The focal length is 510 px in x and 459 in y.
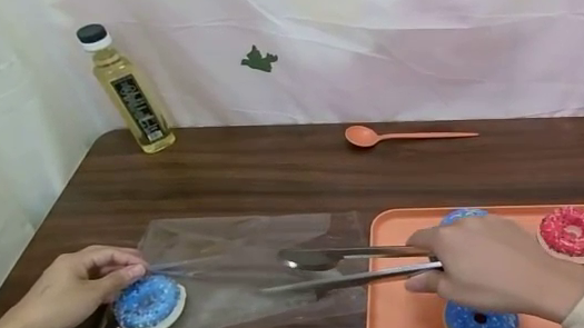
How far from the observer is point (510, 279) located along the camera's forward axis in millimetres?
342

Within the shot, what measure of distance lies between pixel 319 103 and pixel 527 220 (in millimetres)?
330

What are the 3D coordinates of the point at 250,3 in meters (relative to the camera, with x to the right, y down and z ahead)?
(-0.046, -0.205, 0.603)

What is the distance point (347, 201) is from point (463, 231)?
0.797ft

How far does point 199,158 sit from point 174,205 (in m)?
0.094

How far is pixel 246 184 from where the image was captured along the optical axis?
2.195 ft

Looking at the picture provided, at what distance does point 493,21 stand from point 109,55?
45.7 cm

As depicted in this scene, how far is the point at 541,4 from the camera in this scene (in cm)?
54.8

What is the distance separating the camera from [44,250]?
2.175ft

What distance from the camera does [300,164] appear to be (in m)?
0.683

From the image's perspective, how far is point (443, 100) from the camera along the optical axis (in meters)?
0.674

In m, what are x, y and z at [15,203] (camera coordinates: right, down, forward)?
(-0.327, 0.052, 0.657)

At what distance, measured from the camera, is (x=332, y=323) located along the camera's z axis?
0.495 metres

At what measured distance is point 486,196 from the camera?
585 millimetres

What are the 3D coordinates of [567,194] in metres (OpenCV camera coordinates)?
(0.321, 0.040, 0.565)

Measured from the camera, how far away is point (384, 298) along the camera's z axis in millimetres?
510

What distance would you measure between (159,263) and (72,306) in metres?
0.102
